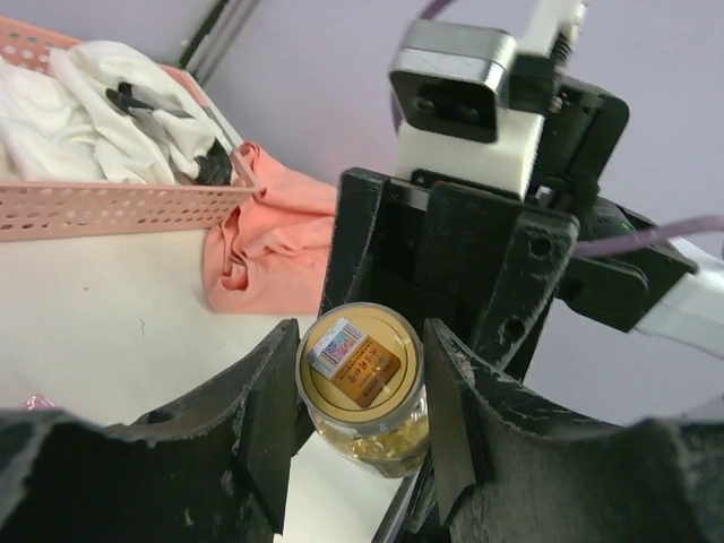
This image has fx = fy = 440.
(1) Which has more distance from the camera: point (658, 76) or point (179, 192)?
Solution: point (658, 76)
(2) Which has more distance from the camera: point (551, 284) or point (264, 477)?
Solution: point (551, 284)
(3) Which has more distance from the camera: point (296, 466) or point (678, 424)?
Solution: point (296, 466)
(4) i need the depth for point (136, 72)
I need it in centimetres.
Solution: 46.8 centimetres
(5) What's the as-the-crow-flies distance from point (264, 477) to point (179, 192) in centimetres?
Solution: 41.7 centimetres
